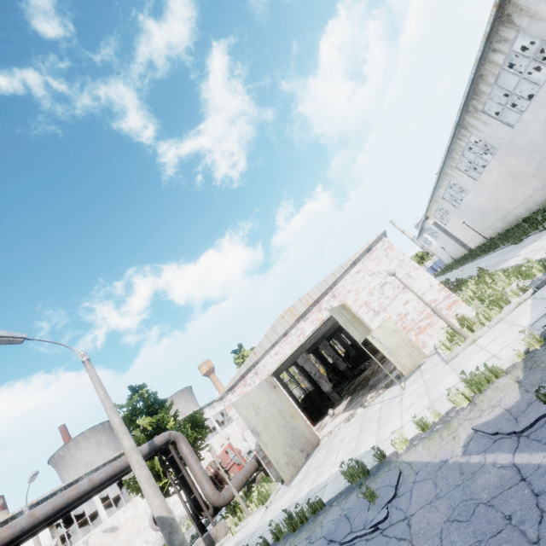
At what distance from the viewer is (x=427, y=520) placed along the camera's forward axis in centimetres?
401

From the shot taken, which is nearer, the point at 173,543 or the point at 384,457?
the point at 384,457

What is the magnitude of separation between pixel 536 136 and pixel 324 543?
827 inches

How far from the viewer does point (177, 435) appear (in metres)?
14.3

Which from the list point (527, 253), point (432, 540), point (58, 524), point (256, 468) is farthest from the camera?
point (58, 524)

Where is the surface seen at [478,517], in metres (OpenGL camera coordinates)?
(2.57, -3.07, -3.42)

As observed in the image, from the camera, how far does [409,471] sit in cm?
544

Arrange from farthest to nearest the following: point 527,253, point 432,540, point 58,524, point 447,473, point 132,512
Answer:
1. point 58,524
2. point 132,512
3. point 527,253
4. point 447,473
5. point 432,540

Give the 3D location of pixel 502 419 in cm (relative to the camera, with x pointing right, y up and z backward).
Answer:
(386, -247, -460)

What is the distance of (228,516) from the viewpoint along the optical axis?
14852mm

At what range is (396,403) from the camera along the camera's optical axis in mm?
9539

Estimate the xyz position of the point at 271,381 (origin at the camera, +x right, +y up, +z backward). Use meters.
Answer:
(-0.07, -5.70, -14.30)

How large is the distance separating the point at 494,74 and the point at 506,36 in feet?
7.16

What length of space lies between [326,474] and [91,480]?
8.95 metres

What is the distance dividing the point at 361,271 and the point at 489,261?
529 inches

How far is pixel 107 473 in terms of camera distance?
432 inches

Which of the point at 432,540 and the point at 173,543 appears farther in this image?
the point at 173,543

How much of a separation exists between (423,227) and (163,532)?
5032 cm

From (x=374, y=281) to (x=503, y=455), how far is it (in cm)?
924

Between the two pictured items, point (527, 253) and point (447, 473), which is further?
point (527, 253)

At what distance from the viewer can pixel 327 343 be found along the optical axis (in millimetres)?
24922

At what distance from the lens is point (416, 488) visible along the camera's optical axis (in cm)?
482

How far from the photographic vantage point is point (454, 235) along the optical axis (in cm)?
4047
